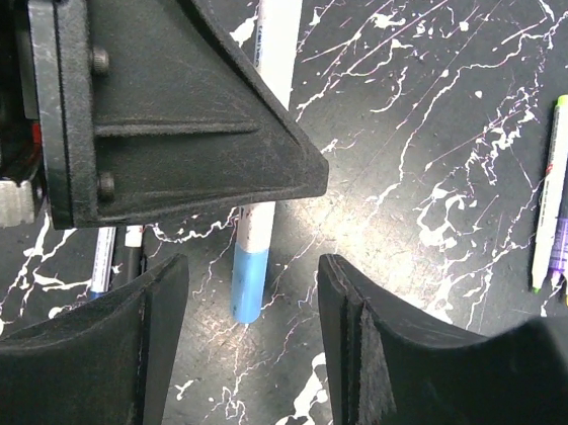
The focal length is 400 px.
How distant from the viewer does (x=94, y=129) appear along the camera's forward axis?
0.297ft

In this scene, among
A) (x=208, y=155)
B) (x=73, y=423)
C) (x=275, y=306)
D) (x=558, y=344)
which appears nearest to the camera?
(x=558, y=344)

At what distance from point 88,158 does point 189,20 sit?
4.4 cm

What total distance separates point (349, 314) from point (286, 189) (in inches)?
2.01

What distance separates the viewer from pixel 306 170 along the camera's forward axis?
0.133 metres

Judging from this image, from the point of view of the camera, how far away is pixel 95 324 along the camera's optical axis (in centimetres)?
7.9

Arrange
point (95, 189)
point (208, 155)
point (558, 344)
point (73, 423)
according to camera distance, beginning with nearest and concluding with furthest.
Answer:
1. point (558, 344)
2. point (73, 423)
3. point (95, 189)
4. point (208, 155)

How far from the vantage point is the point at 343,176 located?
0.270m

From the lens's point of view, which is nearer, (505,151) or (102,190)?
(102,190)

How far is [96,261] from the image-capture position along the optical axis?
0.258 metres

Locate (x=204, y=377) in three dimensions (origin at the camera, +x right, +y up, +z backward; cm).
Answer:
(-5.3, -11.0, -26.2)

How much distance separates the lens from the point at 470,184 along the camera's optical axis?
0.271 metres

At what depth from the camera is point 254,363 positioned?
0.263 metres

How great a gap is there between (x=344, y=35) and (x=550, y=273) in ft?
0.694

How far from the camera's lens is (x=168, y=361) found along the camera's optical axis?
4.54 inches

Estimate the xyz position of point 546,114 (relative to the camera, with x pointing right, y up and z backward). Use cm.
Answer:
(17.9, 6.7, -27.4)

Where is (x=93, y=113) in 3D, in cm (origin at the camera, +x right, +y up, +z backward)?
(-4.6, 2.4, -9.4)

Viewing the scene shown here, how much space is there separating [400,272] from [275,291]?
84mm

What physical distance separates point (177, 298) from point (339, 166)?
0.561 feet

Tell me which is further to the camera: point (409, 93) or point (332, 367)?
point (409, 93)

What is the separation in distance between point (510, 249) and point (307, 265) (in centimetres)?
13.7

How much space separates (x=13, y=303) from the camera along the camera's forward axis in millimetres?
264

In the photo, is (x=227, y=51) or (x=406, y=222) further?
(x=406, y=222)
